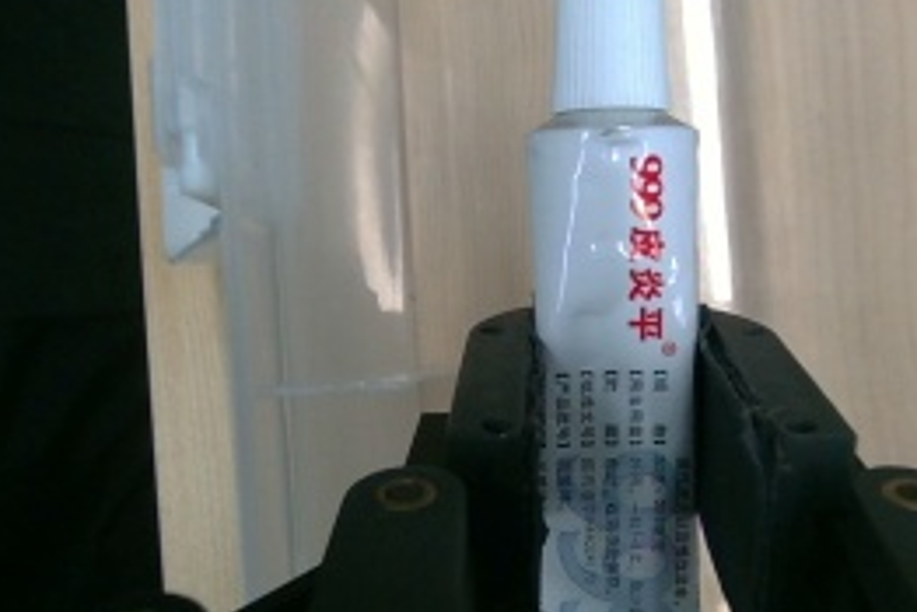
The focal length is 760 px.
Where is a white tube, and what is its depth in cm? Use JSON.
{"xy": [614, 340], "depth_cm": 9.4}
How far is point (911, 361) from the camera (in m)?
0.21
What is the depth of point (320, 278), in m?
0.22
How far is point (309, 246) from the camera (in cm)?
21.7
